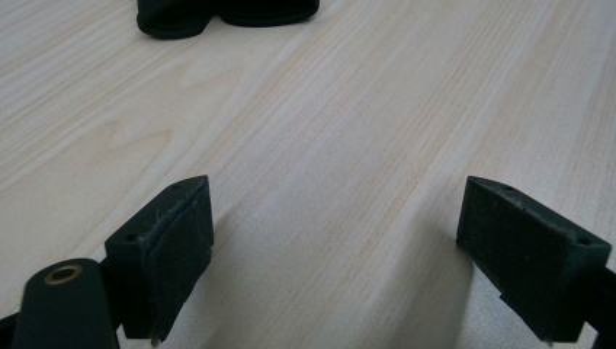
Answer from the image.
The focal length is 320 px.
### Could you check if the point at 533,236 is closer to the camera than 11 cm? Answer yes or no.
Yes.

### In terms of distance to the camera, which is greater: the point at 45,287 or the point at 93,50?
The point at 93,50.

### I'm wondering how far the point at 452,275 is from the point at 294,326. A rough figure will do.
5 cm.

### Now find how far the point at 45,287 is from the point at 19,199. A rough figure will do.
8 cm.

